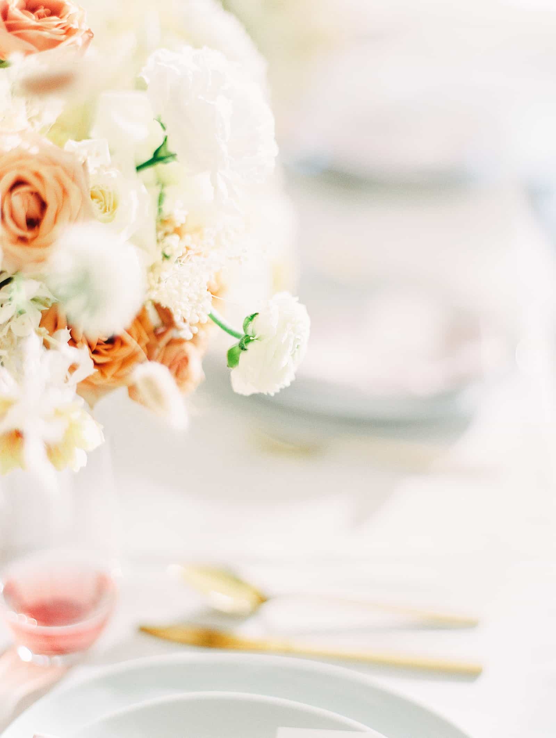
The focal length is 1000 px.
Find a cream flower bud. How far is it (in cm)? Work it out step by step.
Position in the image: (97, 279)
Endpoints: (76, 226), (116, 333)
Span in the image = √((116 - 76)² + (333 - 226)²) = 114 px
Physical span ≈ 6.1 cm
Depth = focal length × physical span / span in the image = 1000 × 6.1 / 114 = 53.5 cm
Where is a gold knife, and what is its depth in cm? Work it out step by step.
Position in the image: (305, 648)
Endpoints: (139, 628), (479, 669)
Span in the image = √((479 - 139)² + (669 - 628)²) = 342 px
Physical span ≈ 21.6 cm
Depth = focal length × physical span / span in the image = 1000 × 21.6 / 342 = 63.2 cm
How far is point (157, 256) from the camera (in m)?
0.544
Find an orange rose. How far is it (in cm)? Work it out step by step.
Position in the image: (105, 352)
Endpoints: (40, 324), (145, 359)
Span in the image = √((145 - 40)² + (359 - 324)²) = 111 px
Physical span ≈ 6.2 cm
Depth = focal length × physical span / span in the image = 1000 × 6.2 / 111 = 55.9 cm
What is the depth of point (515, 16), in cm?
61.2
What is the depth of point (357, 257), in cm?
66.3
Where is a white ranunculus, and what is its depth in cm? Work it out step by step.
Position in the image: (213, 116)
Endpoints: (161, 49), (261, 181)
Span in the image = √((261 - 161)² + (181 - 49)²) = 166 px
Physical span ≈ 8.5 cm
Depth = focal length × physical span / span in the image = 1000 × 8.5 / 166 = 51.2 cm
